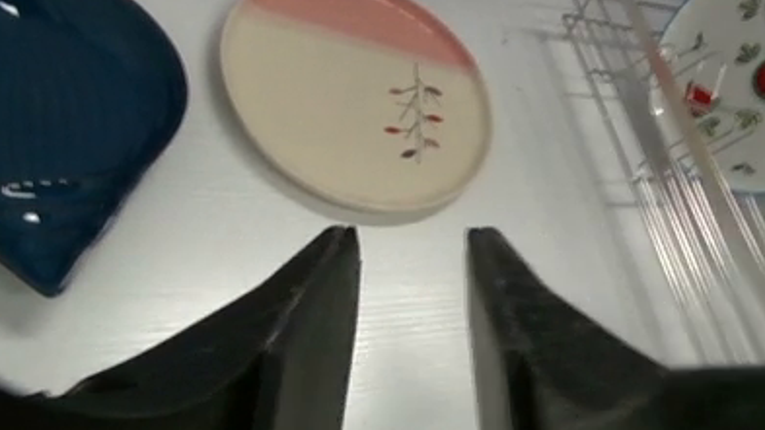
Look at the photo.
the cream-and-pink plate at (355, 92) span across - 20.4 centimeters
deeper object, the dark blue plate at (16, 107) vs the cream-and-pink plate at (355, 92) - the cream-and-pink plate
